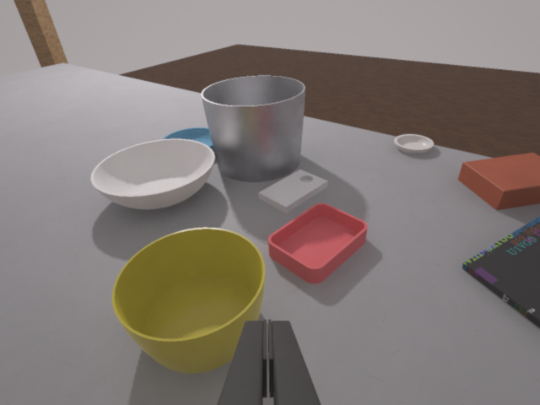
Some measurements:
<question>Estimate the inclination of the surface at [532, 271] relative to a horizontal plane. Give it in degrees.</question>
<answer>13 degrees</answer>
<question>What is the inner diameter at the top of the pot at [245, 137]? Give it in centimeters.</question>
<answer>13.2 cm</answer>
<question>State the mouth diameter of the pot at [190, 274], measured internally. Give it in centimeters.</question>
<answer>10.5 cm</answer>
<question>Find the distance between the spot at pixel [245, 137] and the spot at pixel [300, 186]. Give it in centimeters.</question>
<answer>9.0 cm</answer>
